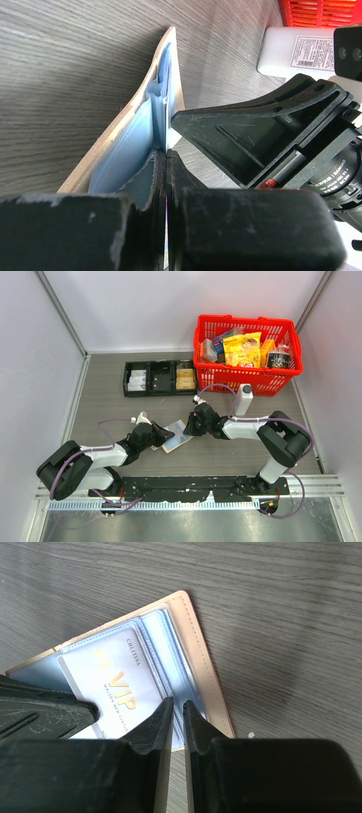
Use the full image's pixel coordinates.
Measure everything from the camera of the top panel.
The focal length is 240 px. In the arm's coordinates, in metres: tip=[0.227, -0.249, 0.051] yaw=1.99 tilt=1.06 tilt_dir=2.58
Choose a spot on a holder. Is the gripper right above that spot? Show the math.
Holder: at (122, 150)
Spot straight below the gripper: (120, 141)
Offset right in the image: about -0.029 m
Offset up in the image: about 0.014 m (as if seen from straight overhead; perspective puts the point's pixel below the landing spot)
Image right, in the arm's axes = (cos(yaw), sin(yaw)) = (cos(1.99), sin(1.99)) = (-0.407, 0.913)
Image up, in the arm's axes = (-sin(yaw), cos(yaw)) = (-0.913, -0.407)
Move = offset right * image right + offset up * image up = -0.029 * (-0.407, 0.913) + 0.014 * (-0.913, -0.407) = (-0.001, -0.032) m
Target = tip + move = (0.227, -0.249) + (-0.001, -0.032) = (0.226, -0.281) m
Distance to move = sqrt((-0.001)^2 + (-0.032)^2) = 0.032 m
Lined up (within 0.02 m)? 0.032 >= 0.02, so no
